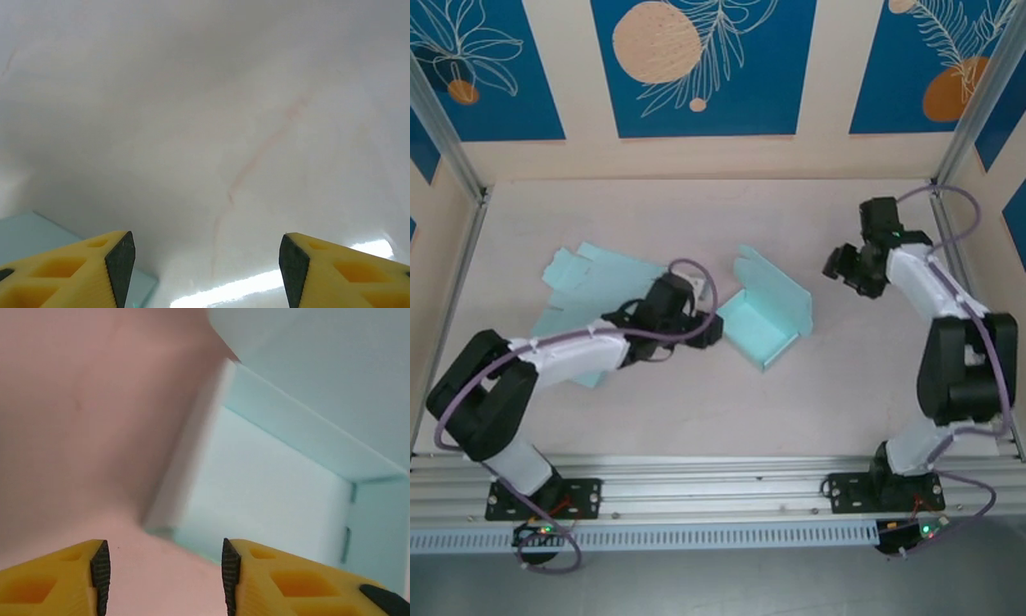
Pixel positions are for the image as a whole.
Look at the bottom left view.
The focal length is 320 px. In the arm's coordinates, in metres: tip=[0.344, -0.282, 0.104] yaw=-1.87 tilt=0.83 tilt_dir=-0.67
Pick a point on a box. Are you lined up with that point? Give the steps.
Box: at (269, 478)
Going straight down, the gripper lands at: (108, 547)
Offset right in the image ~ 0.111 m
Offset up in the image ~ 0.044 m
Image right, in the arm's axes = (cos(yaw), sin(yaw)) = (cos(-1.87), sin(-1.87)) = (-0.295, -0.956)
Image up, in the arm's axes = (-sin(yaw), cos(yaw)) = (0.956, -0.295)
Move = offset right * image right + offset up * image up = 0.111 * (-0.295, -0.956) + 0.044 * (0.956, -0.295) = (0.009, -0.119) m
Target = tip + move = (0.344, -0.282) + (0.009, -0.119) = (0.353, -0.401) m
Length of the move = sqrt(0.009**2 + (-0.119)**2) = 0.119 m
Lined up (within 0.02 m)? 0.119 >= 0.02, so no
